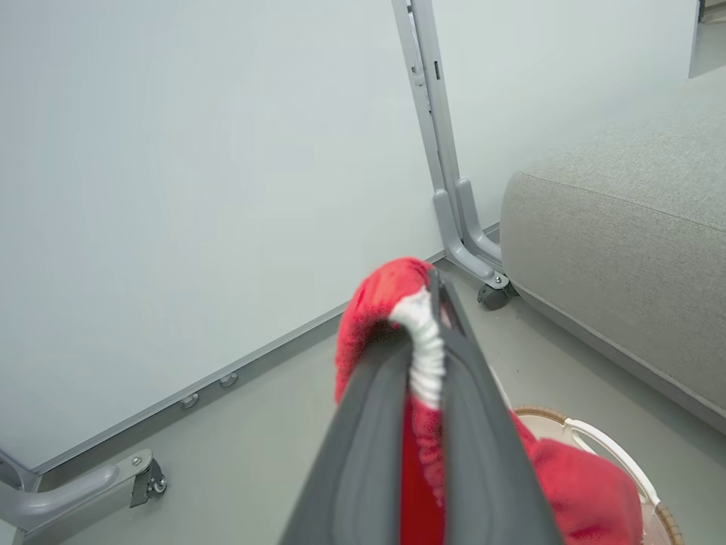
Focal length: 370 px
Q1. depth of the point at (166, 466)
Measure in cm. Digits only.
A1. 74.9

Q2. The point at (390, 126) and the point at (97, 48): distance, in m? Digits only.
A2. 0.474

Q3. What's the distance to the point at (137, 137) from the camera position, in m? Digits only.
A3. 0.594

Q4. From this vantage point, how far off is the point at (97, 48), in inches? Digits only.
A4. 20.9

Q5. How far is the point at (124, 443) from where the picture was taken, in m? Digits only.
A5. 0.812

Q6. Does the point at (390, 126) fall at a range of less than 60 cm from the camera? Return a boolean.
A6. False

